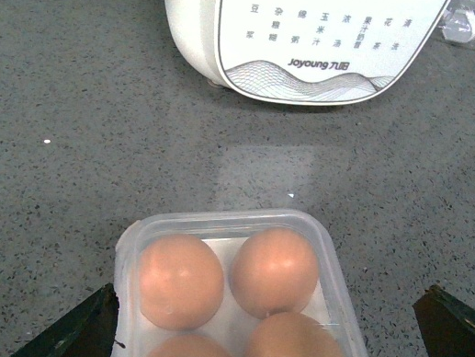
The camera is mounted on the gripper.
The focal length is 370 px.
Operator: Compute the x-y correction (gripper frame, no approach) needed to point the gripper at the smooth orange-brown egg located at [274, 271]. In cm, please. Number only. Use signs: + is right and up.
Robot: [0.8, -2.5]
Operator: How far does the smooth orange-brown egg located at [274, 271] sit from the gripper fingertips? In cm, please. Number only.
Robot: 5.2
